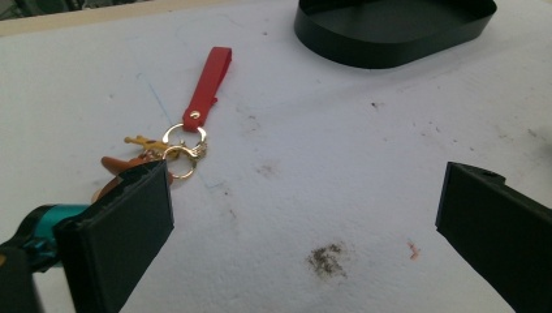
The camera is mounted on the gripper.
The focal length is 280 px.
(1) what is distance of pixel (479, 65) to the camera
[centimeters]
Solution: Around 32.8 cm
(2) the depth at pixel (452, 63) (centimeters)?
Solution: Around 32.5 cm
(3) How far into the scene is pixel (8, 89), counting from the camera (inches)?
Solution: Around 9.1 in
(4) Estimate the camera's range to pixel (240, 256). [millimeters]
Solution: Around 162 mm
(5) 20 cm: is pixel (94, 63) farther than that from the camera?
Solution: Yes
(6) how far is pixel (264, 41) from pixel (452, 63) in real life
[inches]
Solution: Around 8.6 in
